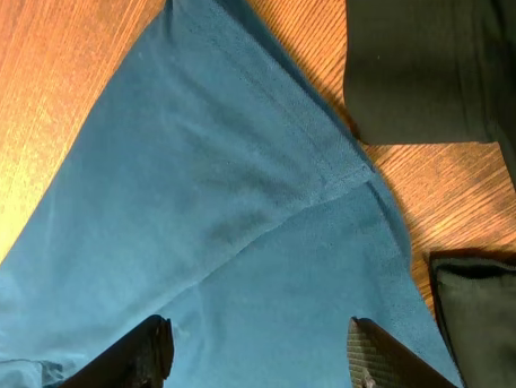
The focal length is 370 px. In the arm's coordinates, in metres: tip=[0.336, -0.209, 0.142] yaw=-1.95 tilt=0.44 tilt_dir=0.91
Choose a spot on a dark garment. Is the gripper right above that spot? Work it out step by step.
Dark garment: at (482, 69)
Going straight down, the gripper lands at: (361, 188)
Error right in the image ≈ 0.052 m
Error up in the image ≈ 0.068 m
Image right, in the arm's axes = (cos(yaw), sin(yaw)) = (cos(-1.95), sin(-1.95)) = (-0.370, -0.929)
Image up, in the arm's axes = (-sin(yaw), cos(yaw)) = (0.929, -0.370)
Move = error right · image right + error up · image up = 0.052 · (-0.370, -0.929) + 0.068 · (0.929, -0.370) = (0.044, -0.073) m
New position = tip + move = (0.336, -0.209) + (0.044, -0.073) = (0.380, -0.282) m
Length of the move = √(0.044² + (-0.073)²) = 0.085 m
Lined up (within 0.02 m)? 0.085 ≥ 0.02, so no
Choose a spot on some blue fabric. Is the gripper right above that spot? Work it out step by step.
Blue fabric: at (213, 222)
Going straight down, the gripper lands at: (361, 188)
Error right in the image ≈ -0.108 m
Error up in the image ≈ -0.041 m
Image right, in the arm's axes = (cos(yaw), sin(yaw)) = (cos(-1.95), sin(-1.95)) = (-0.370, -0.929)
Image up, in the arm's axes = (-sin(yaw), cos(yaw)) = (0.929, -0.370)
Move = error right · image right + error up · image up = -0.108 · (-0.370, -0.929) + (-0.041) · (0.929, -0.370) = (0.002, 0.116) m
New position = tip + move = (0.336, -0.209) + (0.002, 0.116) = (0.338, -0.093) m
Length of the move = √(0.002² + 0.116²) = 0.116 m
Lined up (within 0.02 m)? 0.116 ≥ 0.02, so no
